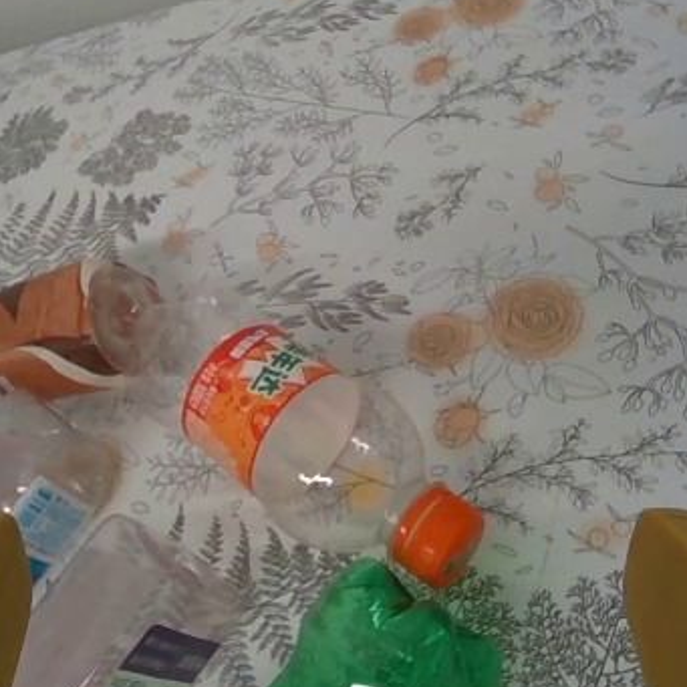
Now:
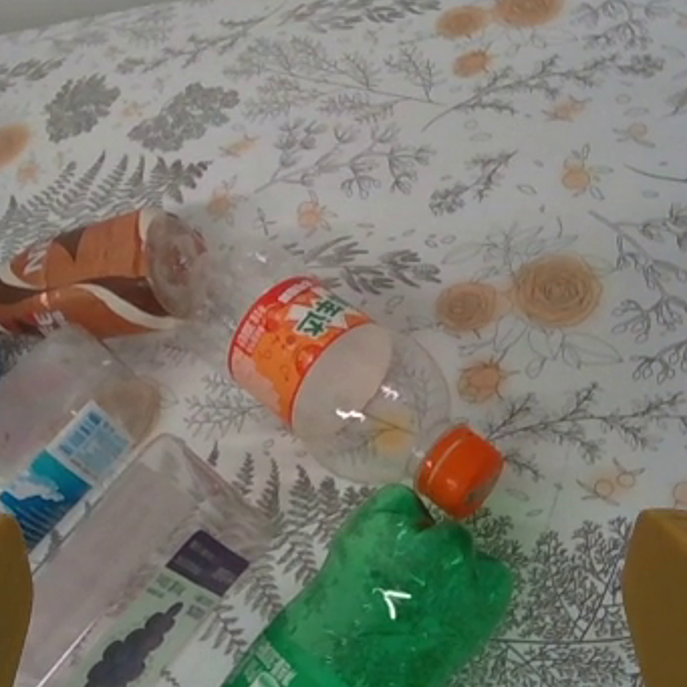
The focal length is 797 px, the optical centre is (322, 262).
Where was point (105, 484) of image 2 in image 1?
[65, 560]
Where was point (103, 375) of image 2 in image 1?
[53, 445]
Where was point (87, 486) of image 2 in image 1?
[45, 564]
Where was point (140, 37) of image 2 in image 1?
[86, 63]
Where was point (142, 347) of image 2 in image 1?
[99, 403]
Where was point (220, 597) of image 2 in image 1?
[190, 683]
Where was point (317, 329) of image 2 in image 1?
[272, 387]
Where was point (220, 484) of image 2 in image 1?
[176, 569]
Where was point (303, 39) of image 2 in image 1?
[254, 54]
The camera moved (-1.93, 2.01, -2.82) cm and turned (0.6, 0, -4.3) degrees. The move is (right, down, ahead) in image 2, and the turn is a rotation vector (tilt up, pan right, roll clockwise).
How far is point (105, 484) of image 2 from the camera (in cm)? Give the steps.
In image 1: (65, 560)
Lens distortion: small
With the camera's turn undone = (65, 560) rotated by (-0.6, 0, 4.3) degrees = (42, 549)
Parallax in y = 549 - 484 = 65 px
Pixels from centre = 549 - 262 = 287 px
Depth = (focal length × move down - pixels from centre × move ahead) / parallax = (797 × 2.01 - 287 × (-2.82)) / 65 = (1601.97 - (-809.34)) / 65 = 2411.31 / 65 = 37.1 cm
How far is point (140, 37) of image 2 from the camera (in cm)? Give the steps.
In image 1: (86, 63)
Lens distortion: small
With the camera's turn undone = (86, 63) rotated by (-0.6, 0, 4.3) degrees = (102, 55)
Parallax in x = 102 - 140 = -38 px
Pixels from centre = 102 - 322 = -220 px
Depth = (focal length × move right - pixels from centre × move ahead) / parallax = (797 × (-1.93) - (-220) × (-2.82)) / (-38) = (-1538.21 - 620.4) / (-38) = -2158.61 / (-38) = 56.8 cm
